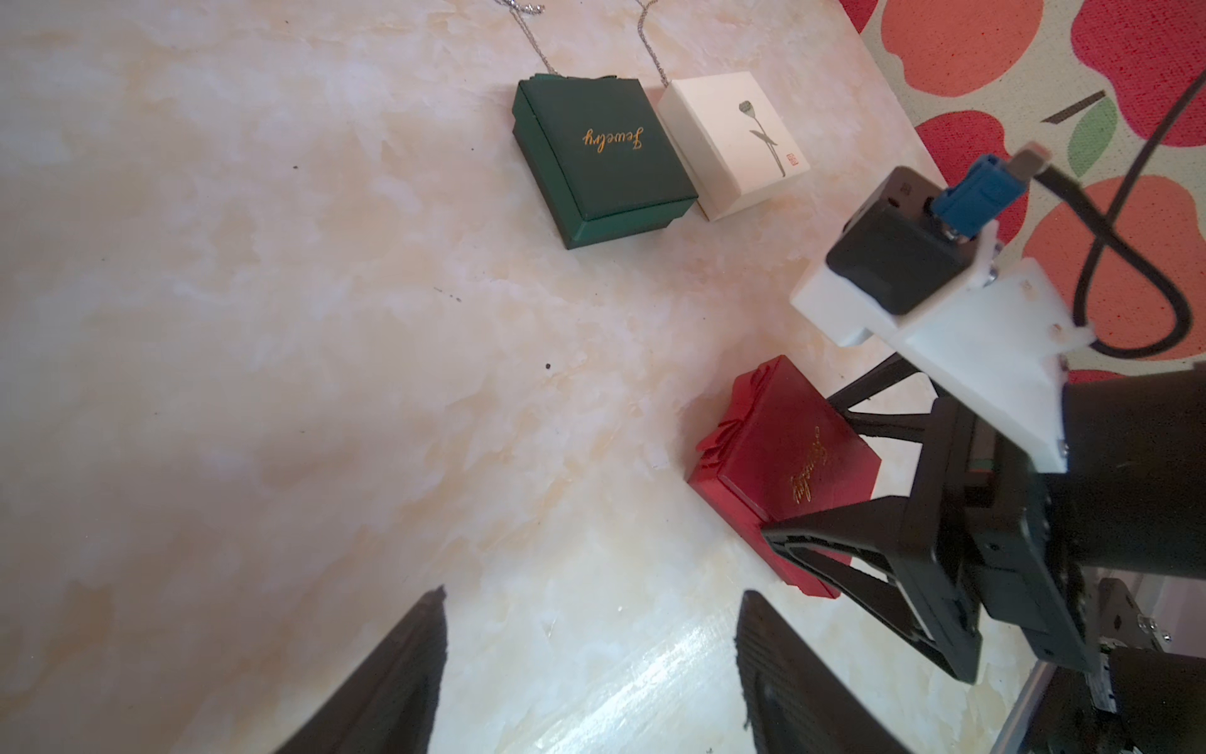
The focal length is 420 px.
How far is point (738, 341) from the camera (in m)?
0.280
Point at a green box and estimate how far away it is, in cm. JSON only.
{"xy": [613, 181], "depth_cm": 23.1}
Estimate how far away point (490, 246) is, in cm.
22.8
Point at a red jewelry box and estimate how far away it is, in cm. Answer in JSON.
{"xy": [785, 464], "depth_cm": 21.4}
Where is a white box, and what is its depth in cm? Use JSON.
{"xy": [713, 111], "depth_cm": 29.0}
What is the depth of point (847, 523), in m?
0.163
